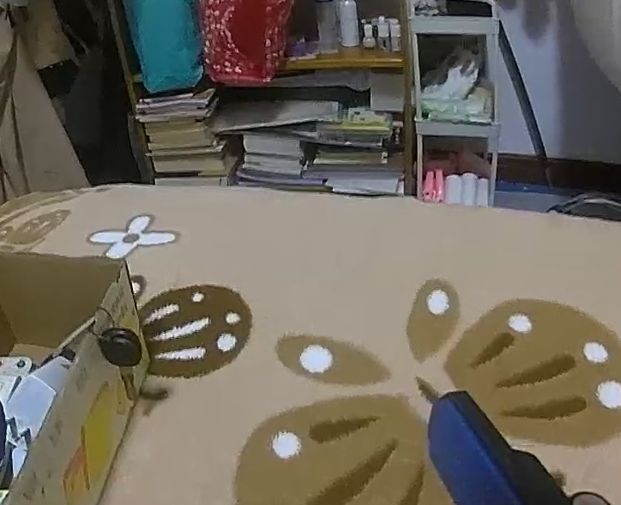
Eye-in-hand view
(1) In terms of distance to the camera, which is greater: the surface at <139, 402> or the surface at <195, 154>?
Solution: The surface at <195, 154>, I'd say.
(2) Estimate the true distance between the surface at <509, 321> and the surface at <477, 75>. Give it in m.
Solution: 0.93 m
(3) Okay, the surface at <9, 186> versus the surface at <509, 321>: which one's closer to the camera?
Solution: the surface at <509, 321>
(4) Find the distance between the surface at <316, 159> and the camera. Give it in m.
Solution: The depth is 1.31 m.
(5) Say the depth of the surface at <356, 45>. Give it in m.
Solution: Roughly 1.20 m from the viewpoint.
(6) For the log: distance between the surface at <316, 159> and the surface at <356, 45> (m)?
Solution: My estimate is 0.30 m.
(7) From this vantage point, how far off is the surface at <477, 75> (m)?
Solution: Roughly 1.19 m.
